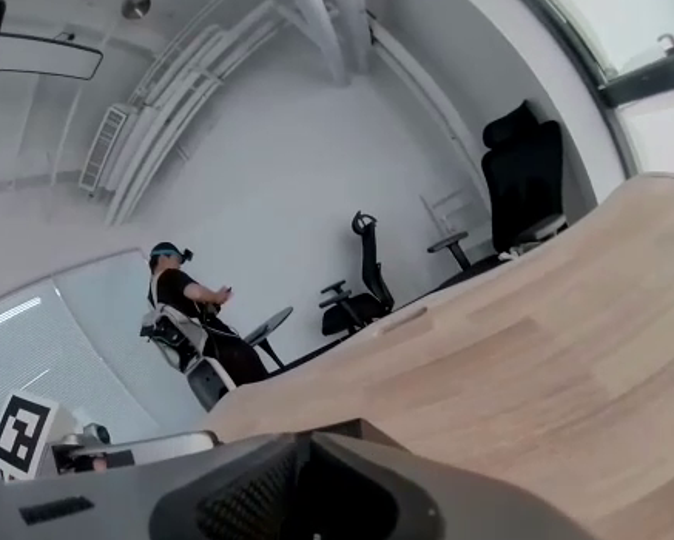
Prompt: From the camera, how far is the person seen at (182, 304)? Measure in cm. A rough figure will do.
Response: The person seen at (182, 304) sits about 110 cm away.

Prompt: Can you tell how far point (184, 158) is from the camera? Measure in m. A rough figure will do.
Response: I'd estimate 2.15 m.

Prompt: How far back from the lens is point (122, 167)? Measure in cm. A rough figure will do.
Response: Its depth is about 167 cm.

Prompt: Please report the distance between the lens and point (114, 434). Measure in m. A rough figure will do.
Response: Estimated at 1.06 m.

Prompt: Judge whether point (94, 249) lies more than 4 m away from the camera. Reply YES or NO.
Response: NO.

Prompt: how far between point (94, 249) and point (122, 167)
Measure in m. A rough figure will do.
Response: About 0.90 m apart.

